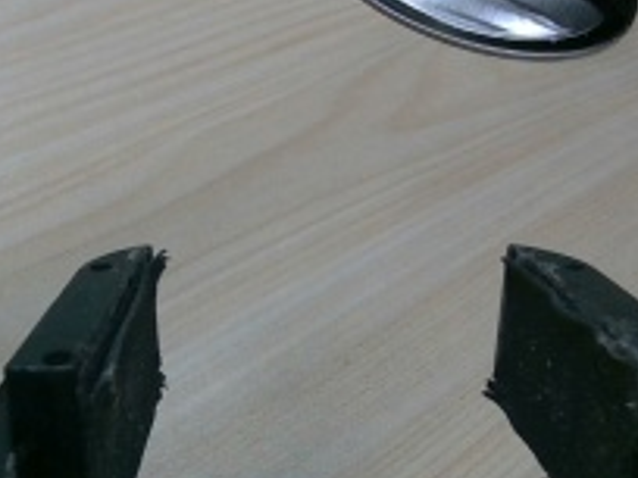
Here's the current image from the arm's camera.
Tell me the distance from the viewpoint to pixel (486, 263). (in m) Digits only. 0.208
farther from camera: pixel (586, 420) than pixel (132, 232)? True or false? false
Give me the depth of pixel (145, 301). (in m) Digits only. 0.091
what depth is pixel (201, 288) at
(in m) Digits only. 0.179
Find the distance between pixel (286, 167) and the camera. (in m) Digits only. 0.212
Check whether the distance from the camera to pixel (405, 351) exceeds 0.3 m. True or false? false
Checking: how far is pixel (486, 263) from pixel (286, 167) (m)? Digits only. 0.068
